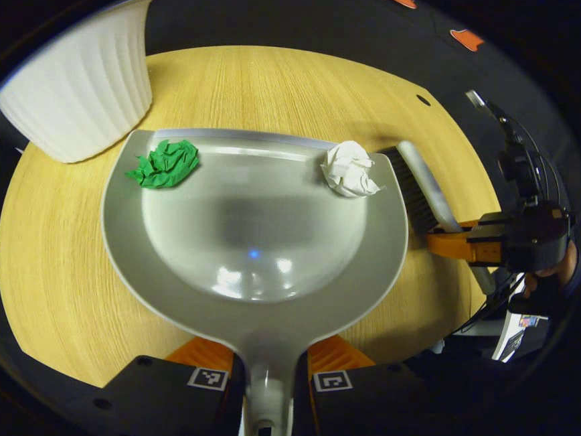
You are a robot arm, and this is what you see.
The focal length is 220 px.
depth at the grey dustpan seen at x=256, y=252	136mm
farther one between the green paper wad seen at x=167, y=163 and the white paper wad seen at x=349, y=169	the white paper wad
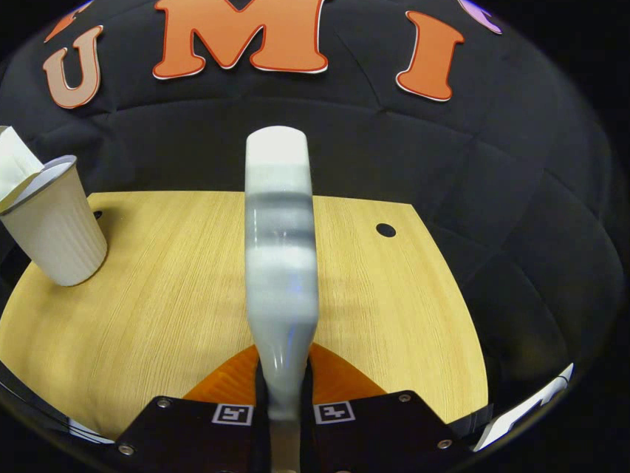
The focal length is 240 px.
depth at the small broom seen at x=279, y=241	111mm
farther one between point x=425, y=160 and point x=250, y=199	point x=425, y=160
